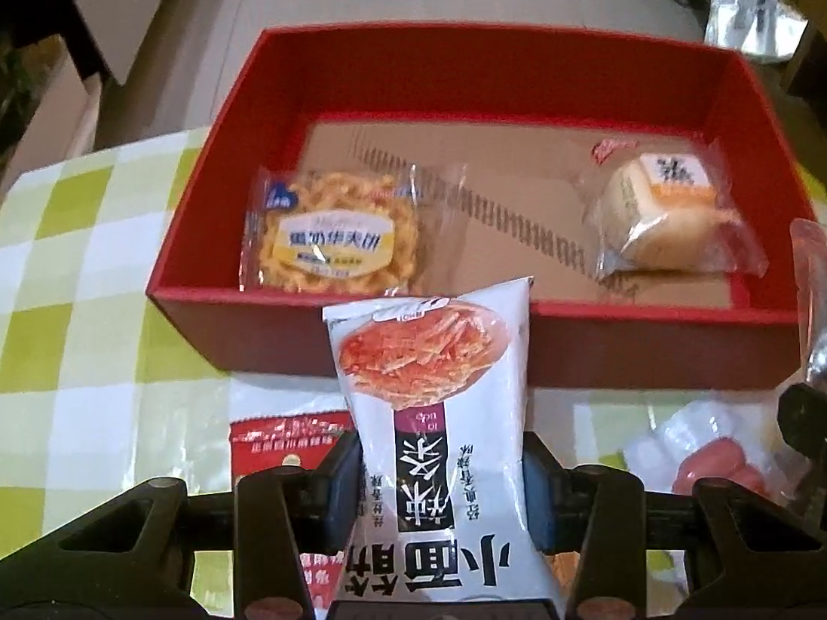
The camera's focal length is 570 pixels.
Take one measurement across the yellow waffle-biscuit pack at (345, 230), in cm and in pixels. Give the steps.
True size ≈ 10.8 cm
Endpoints: (246, 230), (460, 230)
Size in pixels = 460 − 246 = 214 px
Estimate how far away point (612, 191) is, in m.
0.260
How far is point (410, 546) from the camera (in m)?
0.126
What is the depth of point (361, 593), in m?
0.121
